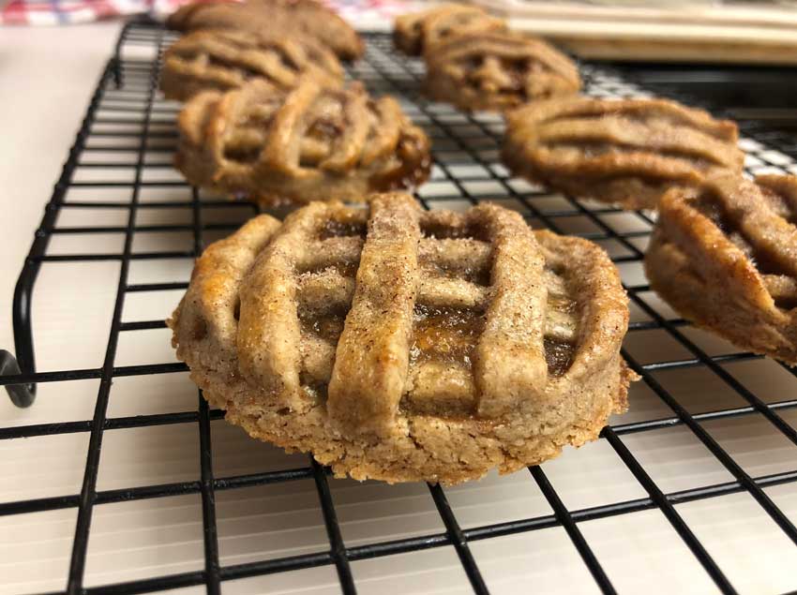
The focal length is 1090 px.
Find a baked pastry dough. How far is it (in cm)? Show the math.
Location: (409, 339)
Endpoints: (172, 320), (619, 354)
Size in pixels = sqrt((619 - 172)^2 + (354 - 320)^2) = 448 px
Actual size ≈ 7.4 cm
Depth = focal length * actual size / size in pixels = 1090 * 7.4 / 448 = 18.0 cm
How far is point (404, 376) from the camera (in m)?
0.170
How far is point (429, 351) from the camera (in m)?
0.176
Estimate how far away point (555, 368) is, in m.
0.179
